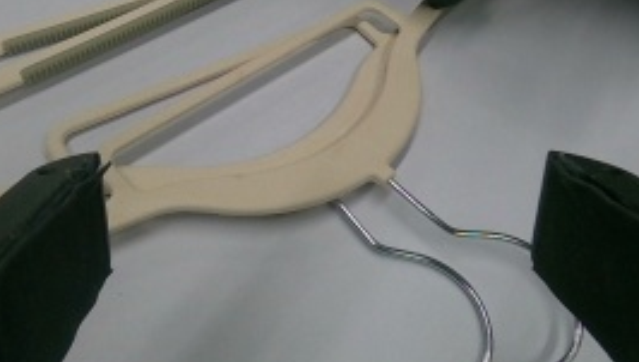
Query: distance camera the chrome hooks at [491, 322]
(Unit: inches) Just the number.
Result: 6.8
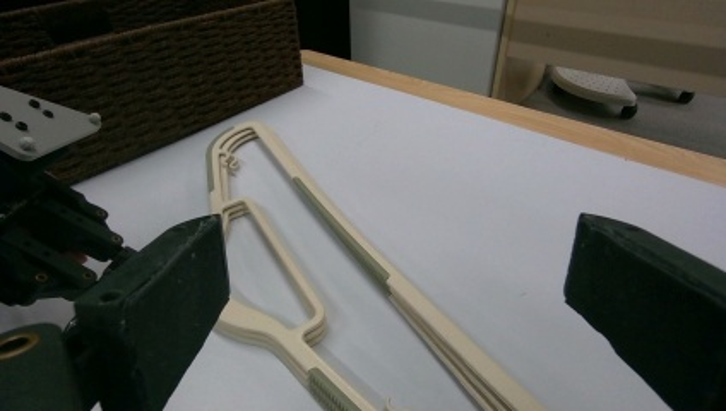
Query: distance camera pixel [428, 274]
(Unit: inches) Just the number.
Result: 10.7
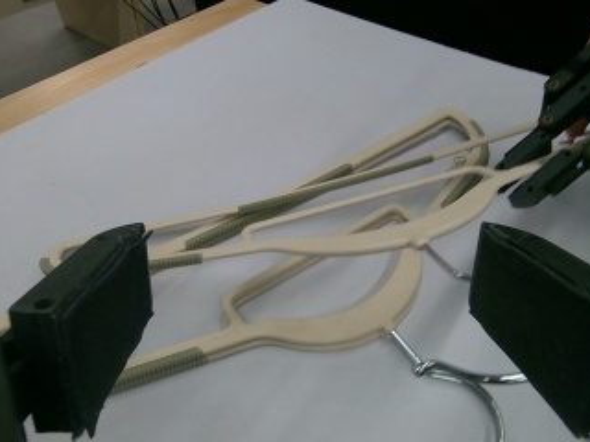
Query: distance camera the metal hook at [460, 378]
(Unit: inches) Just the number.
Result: 9.1
